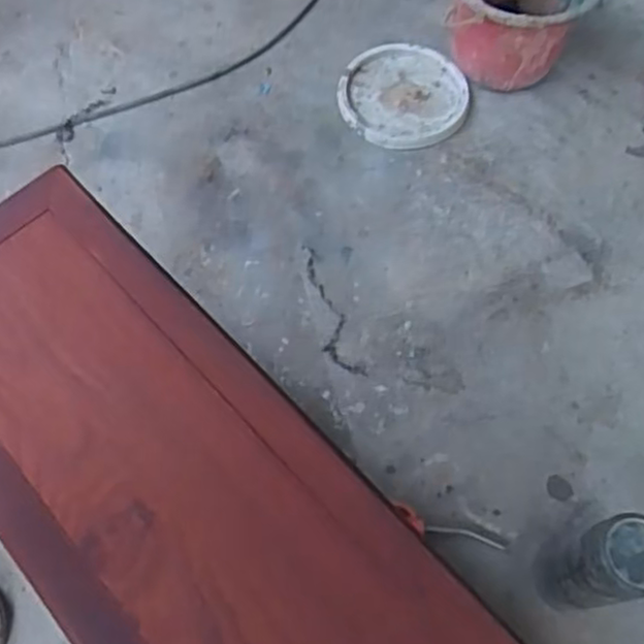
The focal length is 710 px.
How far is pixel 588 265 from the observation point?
0.966 m

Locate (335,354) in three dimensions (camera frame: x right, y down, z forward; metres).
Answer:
(0.017, 0.041, 0.921)

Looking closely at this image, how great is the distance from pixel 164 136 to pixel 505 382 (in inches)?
24.03

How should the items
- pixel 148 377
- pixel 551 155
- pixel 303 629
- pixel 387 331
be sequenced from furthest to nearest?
1. pixel 551 155
2. pixel 387 331
3. pixel 148 377
4. pixel 303 629

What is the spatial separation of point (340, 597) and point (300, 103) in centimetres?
79.0

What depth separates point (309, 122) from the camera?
1.067m

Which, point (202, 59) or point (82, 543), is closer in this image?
point (82, 543)

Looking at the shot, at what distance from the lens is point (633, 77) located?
107.7cm

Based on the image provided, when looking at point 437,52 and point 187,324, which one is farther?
point 437,52

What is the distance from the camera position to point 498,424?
0.881 metres

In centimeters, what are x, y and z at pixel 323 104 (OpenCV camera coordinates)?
(0.2, -33.6, 107.7)

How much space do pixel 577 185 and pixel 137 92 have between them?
0.676 m

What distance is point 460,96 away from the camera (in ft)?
3.478

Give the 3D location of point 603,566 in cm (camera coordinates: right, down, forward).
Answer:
(23.9, 20.8, 63.0)

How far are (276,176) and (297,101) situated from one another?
14.5 cm

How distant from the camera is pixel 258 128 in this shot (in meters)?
1.063

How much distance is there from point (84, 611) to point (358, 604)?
0.621 ft

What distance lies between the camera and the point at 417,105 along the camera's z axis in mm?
1062

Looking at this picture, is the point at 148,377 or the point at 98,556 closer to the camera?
the point at 98,556

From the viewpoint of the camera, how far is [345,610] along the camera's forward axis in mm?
484

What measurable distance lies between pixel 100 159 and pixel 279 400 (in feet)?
2.140

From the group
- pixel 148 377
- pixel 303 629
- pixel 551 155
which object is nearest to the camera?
pixel 303 629

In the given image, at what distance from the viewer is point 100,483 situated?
0.521m
